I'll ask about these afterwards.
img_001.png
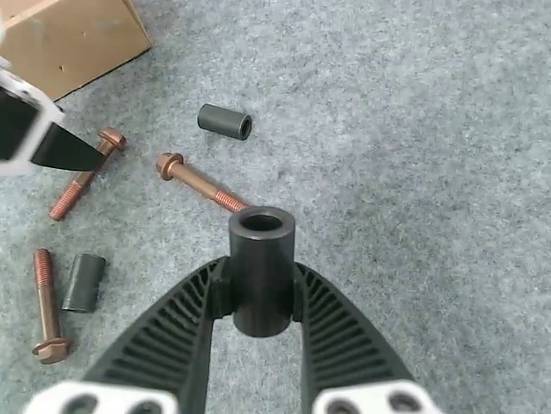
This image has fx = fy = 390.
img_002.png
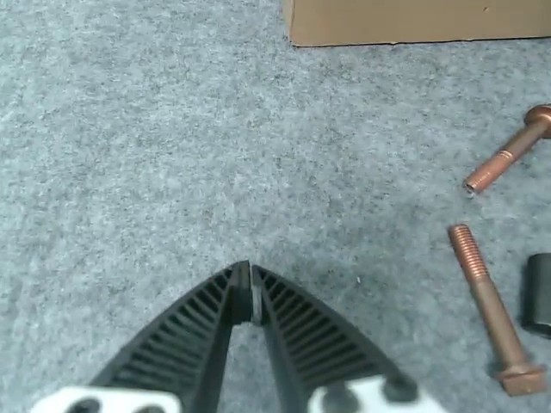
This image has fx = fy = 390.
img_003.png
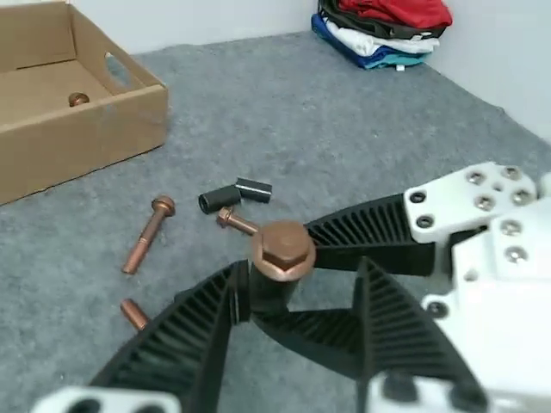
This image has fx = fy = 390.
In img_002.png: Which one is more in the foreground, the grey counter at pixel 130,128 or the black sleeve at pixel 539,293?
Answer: The black sleeve
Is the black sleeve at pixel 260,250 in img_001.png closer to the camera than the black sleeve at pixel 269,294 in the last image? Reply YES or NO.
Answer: YES
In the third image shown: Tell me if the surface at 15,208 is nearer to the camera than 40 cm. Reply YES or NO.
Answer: YES
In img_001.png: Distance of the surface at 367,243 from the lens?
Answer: 24 cm
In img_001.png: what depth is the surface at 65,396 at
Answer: 7 cm
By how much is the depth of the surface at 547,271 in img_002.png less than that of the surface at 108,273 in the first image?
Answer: 8 cm
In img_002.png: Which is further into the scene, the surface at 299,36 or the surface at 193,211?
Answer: The surface at 299,36
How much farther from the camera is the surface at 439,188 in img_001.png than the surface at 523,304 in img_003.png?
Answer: 14 cm
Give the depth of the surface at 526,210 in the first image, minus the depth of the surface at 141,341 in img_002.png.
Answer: 14 cm
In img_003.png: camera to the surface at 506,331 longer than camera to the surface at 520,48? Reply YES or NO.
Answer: NO
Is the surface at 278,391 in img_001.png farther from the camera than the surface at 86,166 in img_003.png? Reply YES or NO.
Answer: NO
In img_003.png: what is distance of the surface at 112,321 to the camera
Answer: 27 cm
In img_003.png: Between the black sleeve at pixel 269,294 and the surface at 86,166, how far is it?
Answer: 27 cm
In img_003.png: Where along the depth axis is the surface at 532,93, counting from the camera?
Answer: 60 cm
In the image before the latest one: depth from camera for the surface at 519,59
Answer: 25 cm
